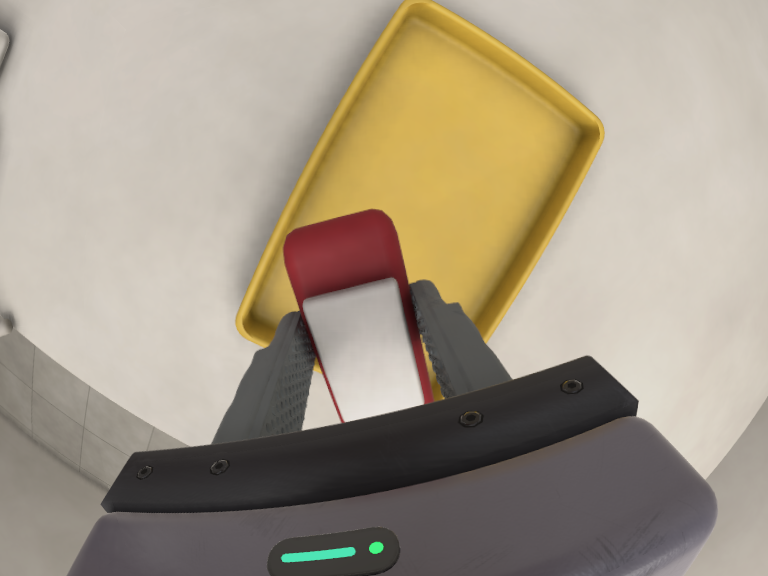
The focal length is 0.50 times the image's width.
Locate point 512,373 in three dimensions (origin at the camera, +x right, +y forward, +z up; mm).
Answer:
(149, 418, -99)

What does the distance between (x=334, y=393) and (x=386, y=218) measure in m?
0.08

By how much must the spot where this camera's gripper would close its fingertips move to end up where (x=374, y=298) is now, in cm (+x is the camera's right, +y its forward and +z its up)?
(0.7, -3.0, 1.1)

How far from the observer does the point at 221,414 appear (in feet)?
1.33

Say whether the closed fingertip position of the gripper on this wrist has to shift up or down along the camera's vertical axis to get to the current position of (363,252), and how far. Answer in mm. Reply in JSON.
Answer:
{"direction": "up", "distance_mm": 29}

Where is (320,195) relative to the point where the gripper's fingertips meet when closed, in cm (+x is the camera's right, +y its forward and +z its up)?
(-4.5, 14.6, 9.7)

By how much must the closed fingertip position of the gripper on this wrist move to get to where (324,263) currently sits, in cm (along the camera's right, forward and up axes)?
(-1.4, -2.9, 2.5)

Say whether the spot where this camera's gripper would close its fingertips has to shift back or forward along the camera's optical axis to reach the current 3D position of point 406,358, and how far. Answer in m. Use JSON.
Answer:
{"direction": "back", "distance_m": 0.019}

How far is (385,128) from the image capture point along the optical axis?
1.038ft

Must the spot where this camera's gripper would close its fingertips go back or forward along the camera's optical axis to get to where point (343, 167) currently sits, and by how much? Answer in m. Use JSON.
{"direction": "forward", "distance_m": 0.140}

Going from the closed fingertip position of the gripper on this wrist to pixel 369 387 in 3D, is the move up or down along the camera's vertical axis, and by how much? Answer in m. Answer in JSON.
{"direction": "down", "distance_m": 0.030}

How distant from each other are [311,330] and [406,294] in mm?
44

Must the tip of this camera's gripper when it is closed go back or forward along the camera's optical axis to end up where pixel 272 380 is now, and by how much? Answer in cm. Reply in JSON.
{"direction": "back", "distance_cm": 6.4}

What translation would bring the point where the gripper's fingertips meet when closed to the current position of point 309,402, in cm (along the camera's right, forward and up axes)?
(-7.2, 22.2, -11.2)

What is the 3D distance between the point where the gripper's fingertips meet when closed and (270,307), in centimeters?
20.0

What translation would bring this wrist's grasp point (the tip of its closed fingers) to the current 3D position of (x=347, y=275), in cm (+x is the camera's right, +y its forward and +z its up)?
(-0.4, -2.6, 2.0)

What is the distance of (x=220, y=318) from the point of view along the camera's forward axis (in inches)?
14.50

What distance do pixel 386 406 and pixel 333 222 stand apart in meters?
0.09

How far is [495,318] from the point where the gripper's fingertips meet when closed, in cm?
19.8

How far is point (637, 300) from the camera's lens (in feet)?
1.33
